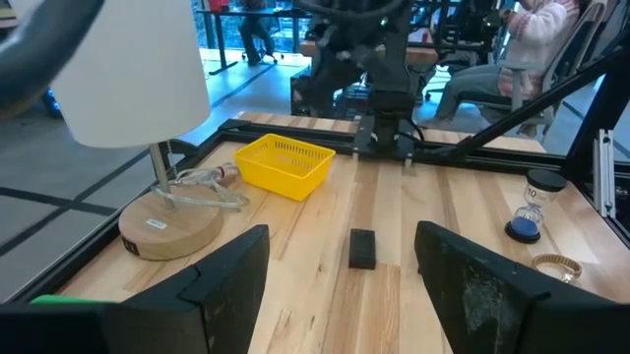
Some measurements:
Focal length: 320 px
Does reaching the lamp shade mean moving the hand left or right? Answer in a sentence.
Horizontally, the lamp shade is offset from the gripper to the left.

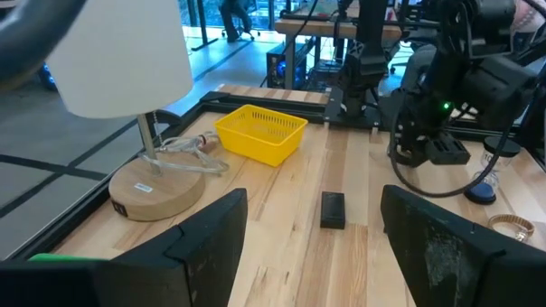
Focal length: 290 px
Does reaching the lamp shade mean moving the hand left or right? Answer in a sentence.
Horizontally, the lamp shade is offset from the gripper to the left.

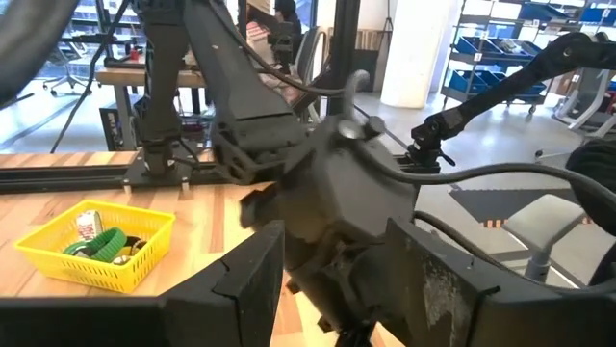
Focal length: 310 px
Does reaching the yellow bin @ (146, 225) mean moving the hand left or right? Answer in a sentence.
Horizontally, the yellow bin is offset from the gripper to the left.

